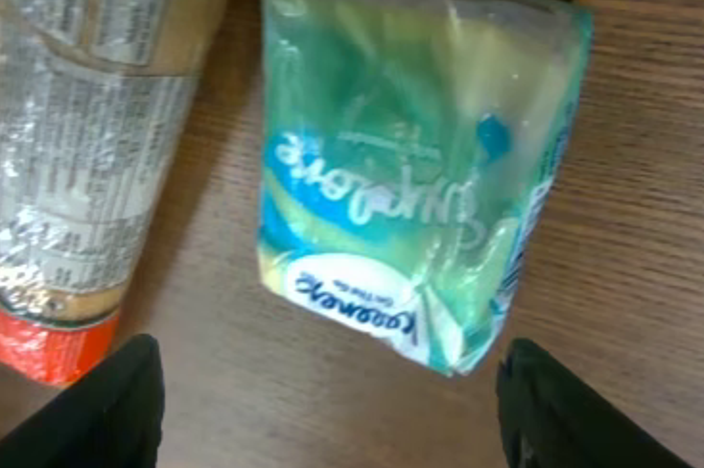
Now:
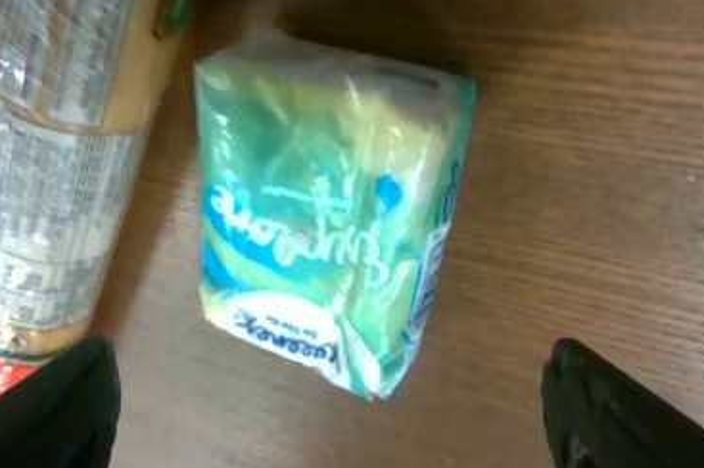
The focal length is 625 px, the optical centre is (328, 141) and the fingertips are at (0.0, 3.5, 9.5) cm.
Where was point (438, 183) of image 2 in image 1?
[551, 128]
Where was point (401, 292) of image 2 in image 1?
[496, 255]
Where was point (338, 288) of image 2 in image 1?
[423, 250]
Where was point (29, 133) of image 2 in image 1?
[69, 73]
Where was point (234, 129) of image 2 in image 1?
[309, 64]
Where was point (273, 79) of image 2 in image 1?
[357, 4]
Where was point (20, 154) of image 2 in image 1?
[58, 97]
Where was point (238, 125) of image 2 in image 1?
[314, 60]
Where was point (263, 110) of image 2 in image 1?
[345, 41]
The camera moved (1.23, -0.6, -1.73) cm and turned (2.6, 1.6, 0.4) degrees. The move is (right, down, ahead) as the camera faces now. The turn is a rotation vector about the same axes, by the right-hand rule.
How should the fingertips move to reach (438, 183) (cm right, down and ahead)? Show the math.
Same point in image 1: (551, 128)
Lens distortion: small
Corrected for the turn = (551, 128) rotated by (-2.6, -1.6, -0.4) degrees = (532, 155)
Disparity in x = 532 - 438 = 94 px
Pixels from centre = 532 - 328 = 204 px
Depth = (focal length × move right - pixels from centre × move ahead) / disparity = (625 × 1.23 - 204 × (-1.73)) / 94 = (768.75 - (-352.92)) / 94 = 1121.67 / 94 = 11.9 cm
Right of the camera = (x - centre x) × depth / focal length = (438 - 328) × 11.9 / 625 = 2.1 cm
Down from the camera = (y - centre y) × depth / focal length = (183 - 141) × 11.9 / 625 = 0.8 cm
Offset = (right, down, depth) - fingertips = (2.1, 0.8, 11.9) - (0.0, 3.5, 9.5) = (2.1, -2.7, 2.4) cm
Between the fingers? no
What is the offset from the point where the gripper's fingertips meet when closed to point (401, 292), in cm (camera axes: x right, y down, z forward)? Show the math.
Same point in image 1: (496, 255)
Lens distortion: small
Corrected for the turn = (496, 255) rotated by (-2.6, -1.6, -0.4) degrees = (480, 283)
Disparity in x = 480 - 401 = 79 px
Pixels from centre = 480 - 328 = 152 px
Depth = (focal length × move right - pixels from centre × move ahead) / disparity = (625 × 1.23 - 152 × (-1.73)) / 79 = (768.75 - (-262.96)) / 79 = 1031.71 / 79 = 13.1 cm
Right of the camera = (x - centre x) × depth / focal length = (401 - 328) × 13.1 / 625 = 1.5 cm
Down from the camera = (y - centre y) × depth / focal length = (292 - 141) × 13.1 / 625 = 3.2 cm
Offset = (right, down, depth) - fingertips = (1.5, 3.2, 13.1) - (0.0, 3.5, 9.5) = (1.5, -0.3, 3.6) cm
Between the fingers? no
